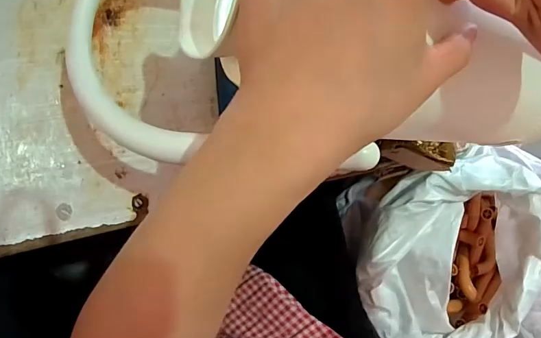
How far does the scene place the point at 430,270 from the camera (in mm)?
603

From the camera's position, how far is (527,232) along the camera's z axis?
0.637 meters

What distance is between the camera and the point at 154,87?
35.9cm

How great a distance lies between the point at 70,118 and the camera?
318mm

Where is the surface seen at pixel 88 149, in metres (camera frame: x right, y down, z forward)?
(-0.152, -0.017, 0.326)

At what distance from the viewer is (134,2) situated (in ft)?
1.153

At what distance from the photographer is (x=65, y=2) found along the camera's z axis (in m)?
0.308

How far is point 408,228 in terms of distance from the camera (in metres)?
0.583

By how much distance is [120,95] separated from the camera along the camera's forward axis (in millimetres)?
342

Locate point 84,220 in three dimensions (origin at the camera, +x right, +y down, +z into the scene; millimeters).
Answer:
(-154, 38, 317)

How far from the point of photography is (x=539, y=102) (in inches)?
13.15

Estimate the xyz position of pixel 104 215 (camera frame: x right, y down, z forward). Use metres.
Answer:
(-0.139, 0.035, 0.327)
